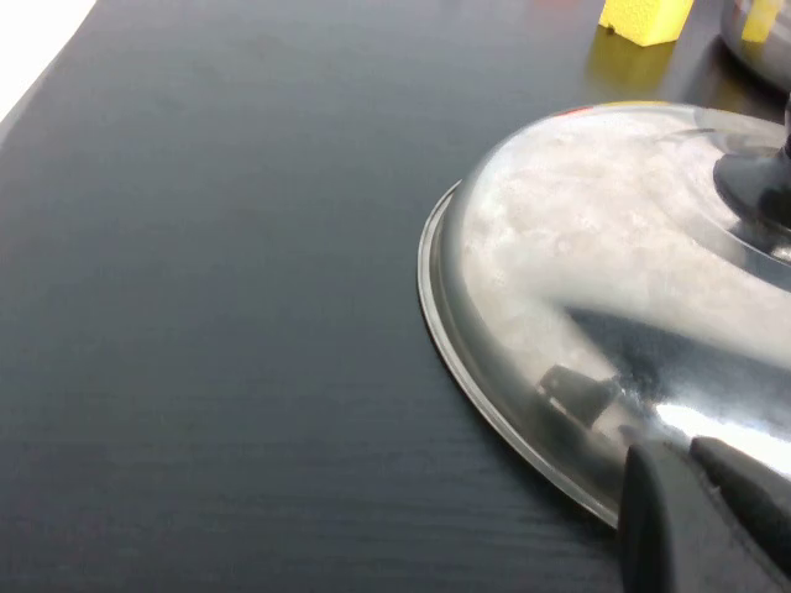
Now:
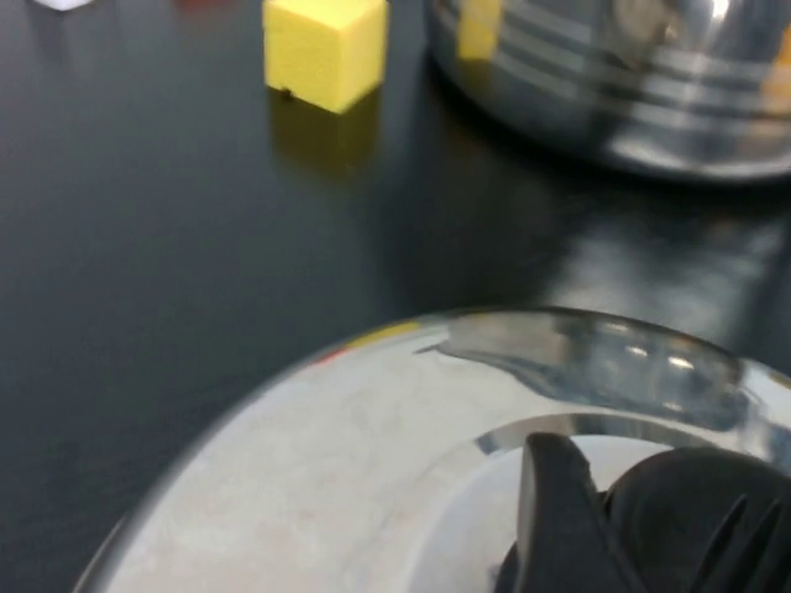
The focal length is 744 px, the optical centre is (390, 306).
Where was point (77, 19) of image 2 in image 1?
out of view
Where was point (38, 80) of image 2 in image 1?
out of view
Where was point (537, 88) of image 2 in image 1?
out of view
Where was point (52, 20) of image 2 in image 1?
out of view
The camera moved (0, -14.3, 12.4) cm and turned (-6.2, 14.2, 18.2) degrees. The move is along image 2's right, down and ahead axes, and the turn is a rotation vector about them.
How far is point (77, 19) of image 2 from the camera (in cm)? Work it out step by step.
Same point in image 1: out of view, so can't triangulate
Depth ≈ 37.7 cm
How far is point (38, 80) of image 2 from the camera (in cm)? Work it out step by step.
Same point in image 1: out of view, so can't triangulate
Depth ≈ 33.0 cm
